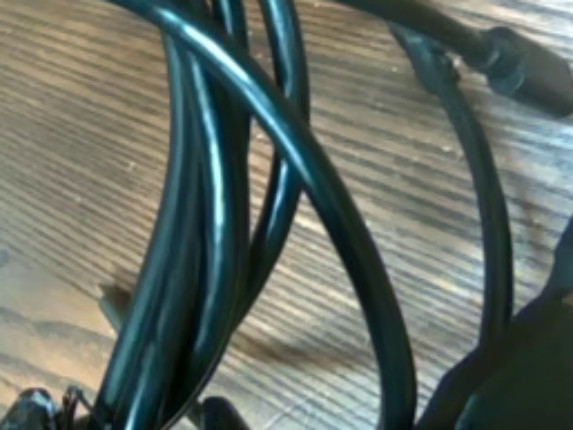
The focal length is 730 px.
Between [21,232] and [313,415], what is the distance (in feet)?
0.373

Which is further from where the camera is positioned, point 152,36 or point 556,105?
point 152,36

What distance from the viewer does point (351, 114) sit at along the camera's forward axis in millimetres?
180

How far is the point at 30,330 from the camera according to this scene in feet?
0.766

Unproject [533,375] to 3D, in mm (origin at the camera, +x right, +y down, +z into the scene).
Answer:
(36, 24, 119)

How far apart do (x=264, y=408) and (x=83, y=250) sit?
0.074 metres

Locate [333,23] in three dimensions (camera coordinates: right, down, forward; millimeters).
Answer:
(11, -47, 181)

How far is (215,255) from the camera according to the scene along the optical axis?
92 millimetres

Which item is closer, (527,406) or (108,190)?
(527,406)

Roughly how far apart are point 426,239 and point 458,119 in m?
0.029

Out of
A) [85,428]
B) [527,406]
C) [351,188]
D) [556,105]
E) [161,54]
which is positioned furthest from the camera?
[161,54]

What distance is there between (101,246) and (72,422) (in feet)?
0.448

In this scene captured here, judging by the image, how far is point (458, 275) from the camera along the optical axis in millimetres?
170

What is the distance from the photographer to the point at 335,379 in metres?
0.185

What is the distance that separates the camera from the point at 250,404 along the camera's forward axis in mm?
196

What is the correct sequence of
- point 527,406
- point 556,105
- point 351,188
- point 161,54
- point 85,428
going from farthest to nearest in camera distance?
1. point 161,54
2. point 351,188
3. point 556,105
4. point 527,406
5. point 85,428

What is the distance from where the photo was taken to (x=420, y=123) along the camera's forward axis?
0.173m

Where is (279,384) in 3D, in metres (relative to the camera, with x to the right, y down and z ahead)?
(-0.003, 0.043, 0.192)

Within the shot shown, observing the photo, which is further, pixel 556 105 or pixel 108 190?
pixel 108 190

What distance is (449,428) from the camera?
115mm

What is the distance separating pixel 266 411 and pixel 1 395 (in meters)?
0.104

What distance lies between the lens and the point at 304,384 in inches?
7.42
